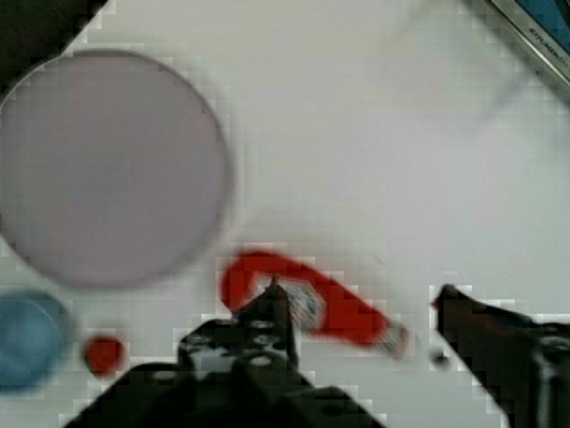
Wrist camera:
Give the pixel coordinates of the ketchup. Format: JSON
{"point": [310, 302]}

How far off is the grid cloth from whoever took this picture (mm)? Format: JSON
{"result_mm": null}

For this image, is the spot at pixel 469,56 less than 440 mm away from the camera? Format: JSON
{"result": false}

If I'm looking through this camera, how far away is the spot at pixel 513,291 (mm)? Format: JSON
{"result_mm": 600}

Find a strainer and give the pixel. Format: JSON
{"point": null}

